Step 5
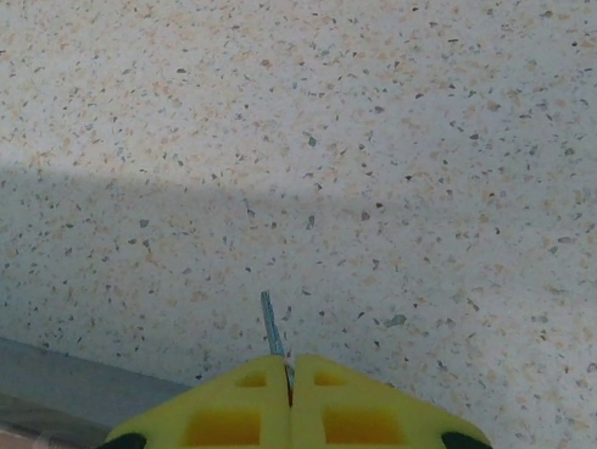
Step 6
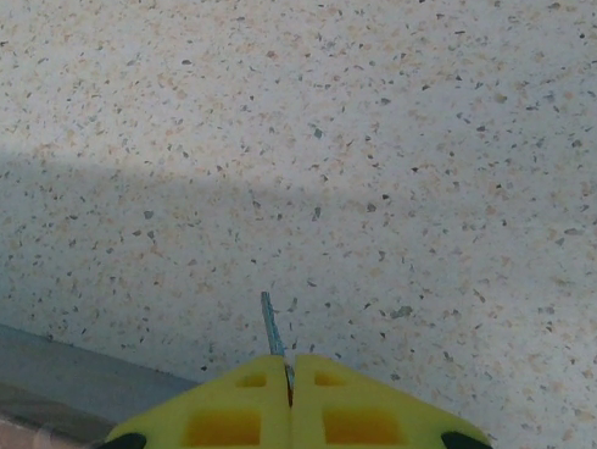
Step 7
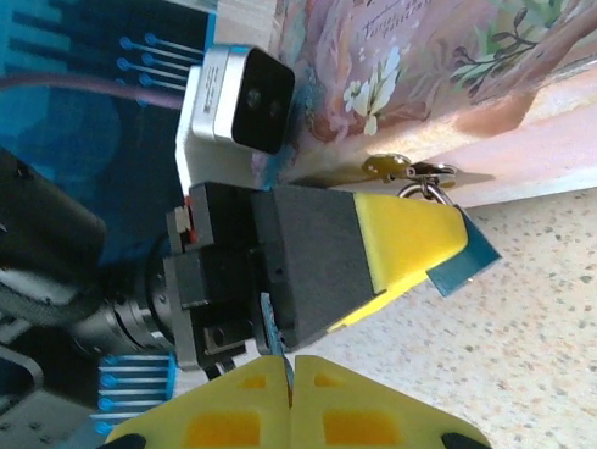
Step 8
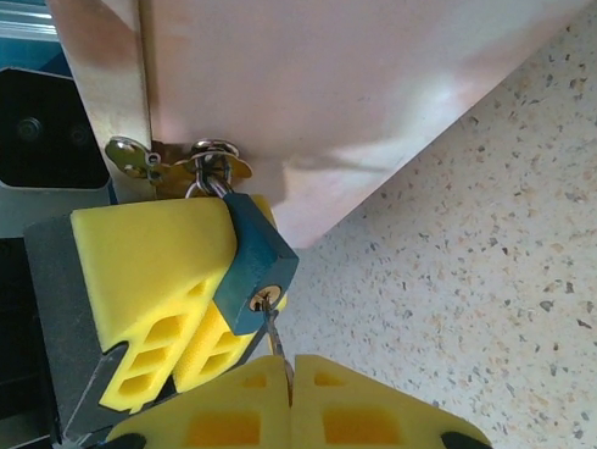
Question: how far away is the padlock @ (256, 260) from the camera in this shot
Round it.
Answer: Maybe 0.10 meters.

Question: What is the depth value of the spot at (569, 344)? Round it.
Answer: The camera is 0.14 meters from the spot at (569, 344).

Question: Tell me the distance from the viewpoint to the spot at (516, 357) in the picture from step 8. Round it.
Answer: 0.15 meters, roughly.

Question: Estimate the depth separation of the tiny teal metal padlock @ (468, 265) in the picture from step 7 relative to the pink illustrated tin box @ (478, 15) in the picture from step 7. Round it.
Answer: I'd say 0.03 meters.

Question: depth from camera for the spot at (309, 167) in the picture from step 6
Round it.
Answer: About 0.18 meters.

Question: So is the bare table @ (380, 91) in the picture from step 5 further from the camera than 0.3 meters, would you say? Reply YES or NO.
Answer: NO

